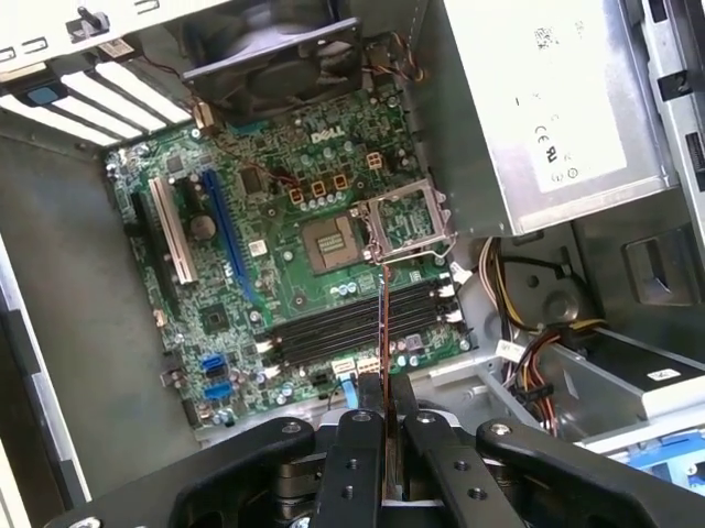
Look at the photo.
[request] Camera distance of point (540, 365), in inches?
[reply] Roughly 13.4 in from the viewpoint.
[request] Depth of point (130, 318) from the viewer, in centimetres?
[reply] Looks like 32.9 cm.
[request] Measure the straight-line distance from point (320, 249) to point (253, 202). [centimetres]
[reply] approx 6.5 cm
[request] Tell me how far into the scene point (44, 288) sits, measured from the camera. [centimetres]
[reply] Depth: 25.4 cm.
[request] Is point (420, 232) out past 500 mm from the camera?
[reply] no
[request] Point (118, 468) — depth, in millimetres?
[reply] The camera is 268 mm from point (118, 468).
